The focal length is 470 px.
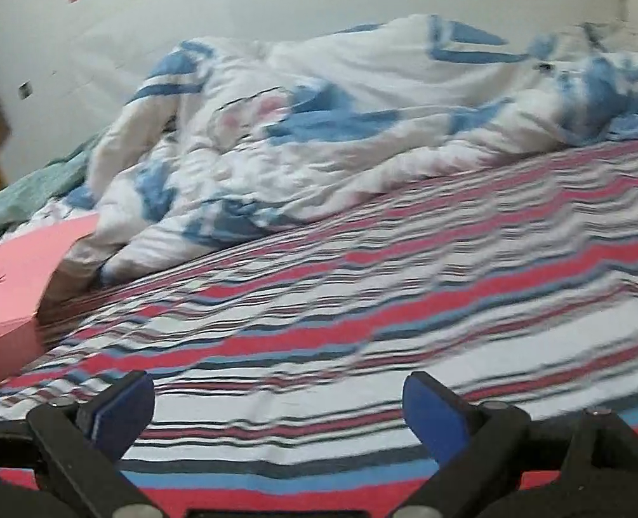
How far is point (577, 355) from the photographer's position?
8.10 inches

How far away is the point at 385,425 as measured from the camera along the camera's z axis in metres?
0.216

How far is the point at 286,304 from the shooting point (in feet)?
1.349

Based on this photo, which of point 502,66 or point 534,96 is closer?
point 534,96

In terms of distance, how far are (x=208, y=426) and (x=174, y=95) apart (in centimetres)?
85.4

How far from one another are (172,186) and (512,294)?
76.3cm

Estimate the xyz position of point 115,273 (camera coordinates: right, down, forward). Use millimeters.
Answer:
(-386, 26, 846)

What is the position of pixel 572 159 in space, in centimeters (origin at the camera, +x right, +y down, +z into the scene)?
(34.6, -13.5, 56.9)

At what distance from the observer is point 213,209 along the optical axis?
796 millimetres

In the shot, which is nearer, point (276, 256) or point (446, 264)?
point (446, 264)

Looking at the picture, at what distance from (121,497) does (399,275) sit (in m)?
0.348

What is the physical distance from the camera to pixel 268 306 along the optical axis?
423 mm

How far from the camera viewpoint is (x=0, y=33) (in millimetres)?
1523

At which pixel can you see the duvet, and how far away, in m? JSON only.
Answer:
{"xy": [339, 127], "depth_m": 0.813}

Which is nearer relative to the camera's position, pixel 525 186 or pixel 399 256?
pixel 399 256

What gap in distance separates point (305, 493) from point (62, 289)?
2.671 ft

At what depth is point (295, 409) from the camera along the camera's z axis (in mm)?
251

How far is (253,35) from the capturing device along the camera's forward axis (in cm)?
140.2
